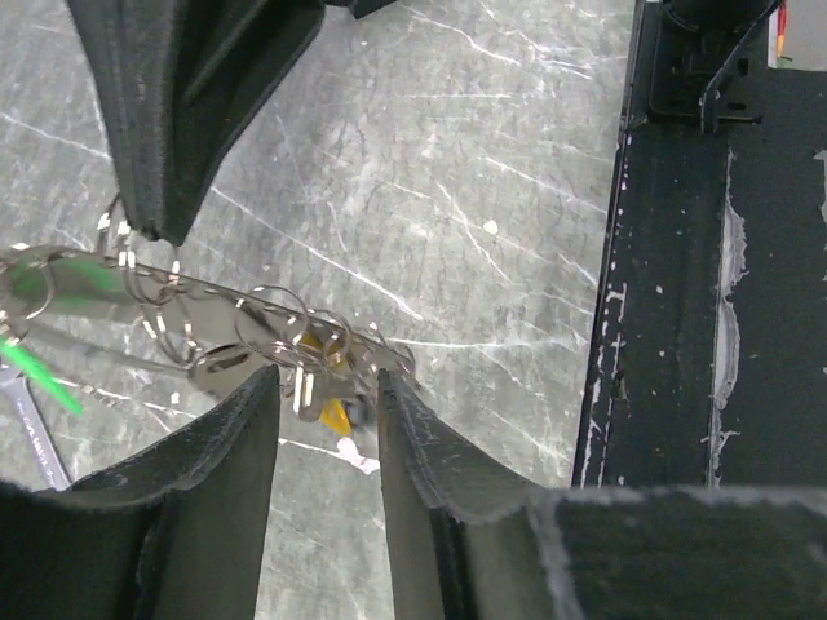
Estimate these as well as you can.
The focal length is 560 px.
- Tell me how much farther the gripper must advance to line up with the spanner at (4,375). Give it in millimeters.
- About 142 mm
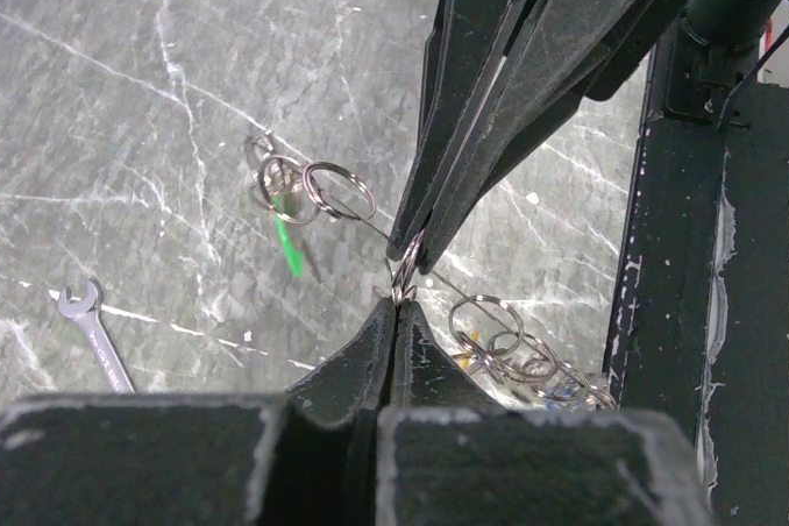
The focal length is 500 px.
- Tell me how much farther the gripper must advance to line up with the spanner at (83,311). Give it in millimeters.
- About 124 mm
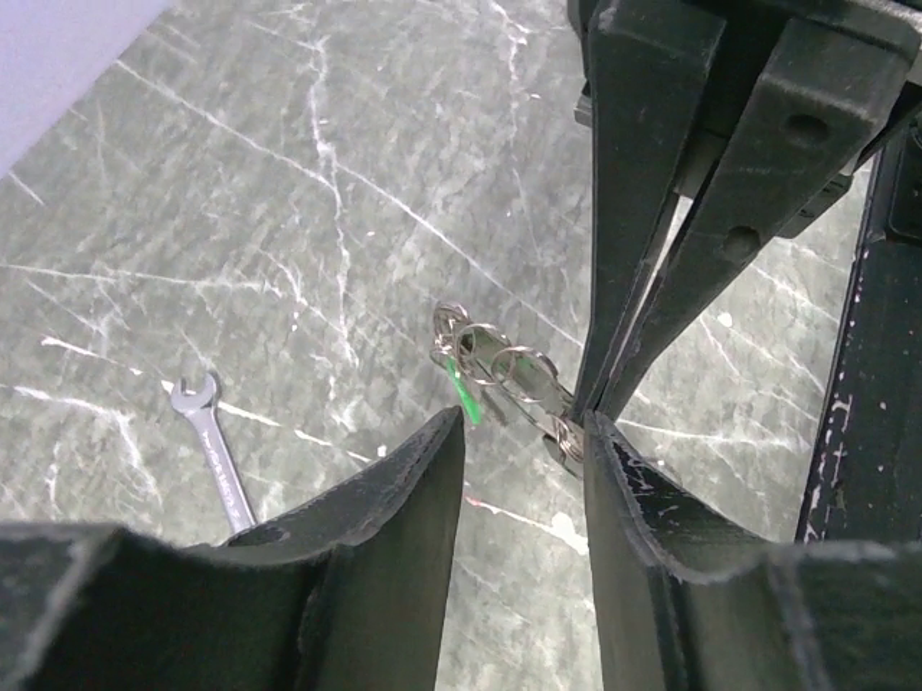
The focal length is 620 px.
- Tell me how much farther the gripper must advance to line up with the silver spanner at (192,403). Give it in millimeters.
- About 154 mm
